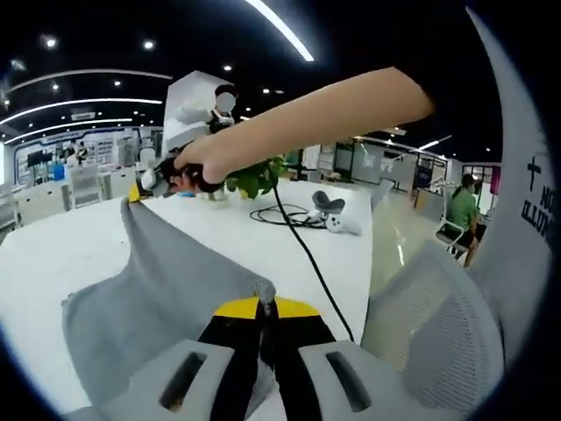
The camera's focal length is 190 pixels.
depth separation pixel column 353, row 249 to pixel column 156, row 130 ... 3.79 m.
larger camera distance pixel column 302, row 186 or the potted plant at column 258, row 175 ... Pixel column 302, row 186.
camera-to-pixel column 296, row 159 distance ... 1.98 m.
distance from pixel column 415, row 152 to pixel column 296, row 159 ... 5.48 m.
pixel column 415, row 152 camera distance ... 4.70 m.
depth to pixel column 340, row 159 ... 6.06 m.
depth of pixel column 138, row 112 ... 3.90 m.
